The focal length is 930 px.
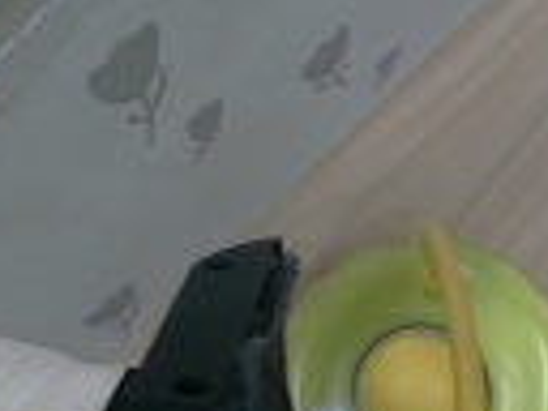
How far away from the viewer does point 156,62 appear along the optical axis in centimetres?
19.4

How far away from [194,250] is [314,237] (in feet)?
0.158

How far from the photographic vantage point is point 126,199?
23.0cm

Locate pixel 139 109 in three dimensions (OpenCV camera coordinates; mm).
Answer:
(-28, -20, 202)

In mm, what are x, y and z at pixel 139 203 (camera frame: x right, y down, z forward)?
(-33, 0, 238)

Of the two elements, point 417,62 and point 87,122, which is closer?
point 87,122

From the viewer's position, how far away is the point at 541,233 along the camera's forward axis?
12.05 inches

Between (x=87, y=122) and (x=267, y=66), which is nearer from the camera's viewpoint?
(x=87, y=122)

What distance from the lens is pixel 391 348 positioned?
25.0cm

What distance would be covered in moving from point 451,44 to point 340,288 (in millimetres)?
109

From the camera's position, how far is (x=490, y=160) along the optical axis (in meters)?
0.315

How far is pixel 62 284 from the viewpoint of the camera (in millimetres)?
247

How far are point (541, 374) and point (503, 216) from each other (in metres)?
0.071

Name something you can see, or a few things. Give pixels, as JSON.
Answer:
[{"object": "round yellow-green plastic toy", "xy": [434, 383]}]

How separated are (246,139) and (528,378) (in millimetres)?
103

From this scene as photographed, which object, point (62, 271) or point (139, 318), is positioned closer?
point (62, 271)

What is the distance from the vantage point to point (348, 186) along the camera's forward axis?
0.323m

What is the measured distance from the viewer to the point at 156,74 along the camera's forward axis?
19.7 cm
